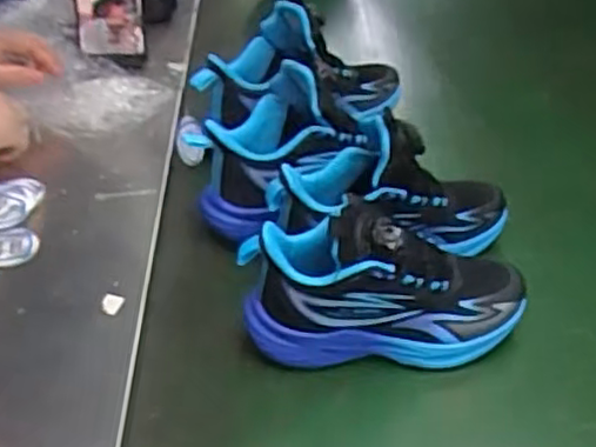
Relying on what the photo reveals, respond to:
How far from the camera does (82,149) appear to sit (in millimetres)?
833

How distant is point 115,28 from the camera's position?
36.05 inches

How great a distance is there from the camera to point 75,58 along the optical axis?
0.899 meters

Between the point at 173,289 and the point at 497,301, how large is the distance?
280 mm

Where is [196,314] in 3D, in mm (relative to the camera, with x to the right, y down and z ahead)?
(-86, 78, 673)

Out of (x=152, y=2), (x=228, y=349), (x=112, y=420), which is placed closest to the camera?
(x=112, y=420)

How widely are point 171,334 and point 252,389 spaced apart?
97 mm

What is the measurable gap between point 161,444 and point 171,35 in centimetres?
64.4

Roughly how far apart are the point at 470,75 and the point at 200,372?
0.978m

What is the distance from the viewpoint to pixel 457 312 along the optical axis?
60.8 centimetres

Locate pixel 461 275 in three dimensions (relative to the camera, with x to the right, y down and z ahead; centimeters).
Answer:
(13.1, 4.2, 62.4)

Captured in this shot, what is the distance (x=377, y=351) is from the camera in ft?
2.009

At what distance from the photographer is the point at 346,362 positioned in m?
0.615

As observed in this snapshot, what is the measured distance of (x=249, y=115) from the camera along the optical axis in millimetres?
773

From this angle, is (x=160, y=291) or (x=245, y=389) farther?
(x=160, y=291)

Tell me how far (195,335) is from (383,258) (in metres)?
0.182

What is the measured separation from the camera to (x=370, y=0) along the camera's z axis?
139.6 cm

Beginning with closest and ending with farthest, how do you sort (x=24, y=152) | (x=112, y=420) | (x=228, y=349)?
(x=112, y=420) < (x=228, y=349) < (x=24, y=152)

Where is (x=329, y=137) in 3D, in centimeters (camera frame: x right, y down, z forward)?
(2.9, -7.8, 70.5)

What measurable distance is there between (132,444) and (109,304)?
131 mm

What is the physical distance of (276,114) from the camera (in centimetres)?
74.0

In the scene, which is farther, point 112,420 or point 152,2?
point 152,2

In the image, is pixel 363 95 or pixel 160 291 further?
pixel 363 95
